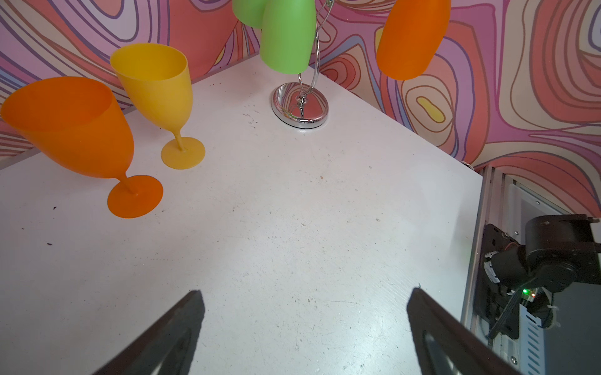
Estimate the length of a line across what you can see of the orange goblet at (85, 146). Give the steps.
Physical size ≈ 8.2 cm
Edges: (67, 168), (119, 108)
Size in pixels = √((119 - 67)² + (168 - 108)²) = 79 px
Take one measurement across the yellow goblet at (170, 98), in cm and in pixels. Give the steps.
Physical size ≈ 7.3 cm
Edges: (142, 114), (191, 88)
Size in pixels = √((191 - 142)² + (114 - 88)²) = 55 px
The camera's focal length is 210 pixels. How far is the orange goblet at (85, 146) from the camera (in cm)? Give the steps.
Depth = focal length × physical size / size in pixels = 210 × 8.2 / 79 = 21.8 cm
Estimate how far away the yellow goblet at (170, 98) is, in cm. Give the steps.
Depth = focal length × physical size / size in pixels = 210 × 7.3 / 55 = 27.9 cm
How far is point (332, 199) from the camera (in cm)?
41.7
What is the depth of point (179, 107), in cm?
29.7
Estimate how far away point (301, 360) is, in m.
0.28
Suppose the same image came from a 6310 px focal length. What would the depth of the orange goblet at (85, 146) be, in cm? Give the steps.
Depth = focal length × physical size / size in pixels = 6310 × 8.2 / 79 = 655.0 cm
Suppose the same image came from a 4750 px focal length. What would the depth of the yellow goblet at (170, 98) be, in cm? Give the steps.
Depth = focal length × physical size / size in pixels = 4750 × 7.3 / 55 = 630.5 cm
